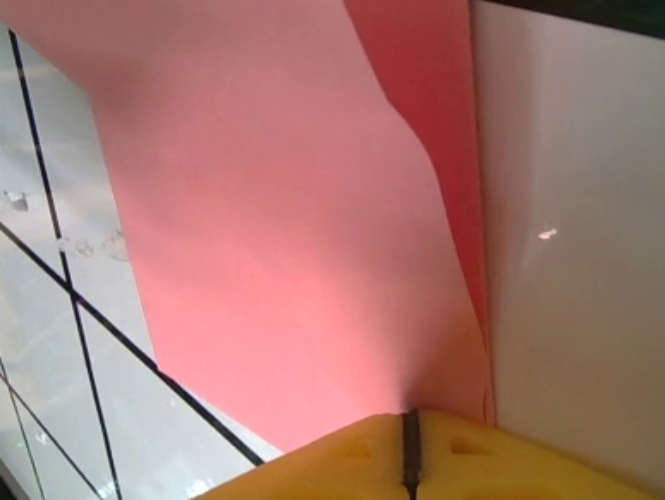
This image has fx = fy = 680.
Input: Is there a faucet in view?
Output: No.
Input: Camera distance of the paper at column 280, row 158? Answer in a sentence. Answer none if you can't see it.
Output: Its depth is about 3.6 inches.
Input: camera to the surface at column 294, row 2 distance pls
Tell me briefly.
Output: 3.0 inches.
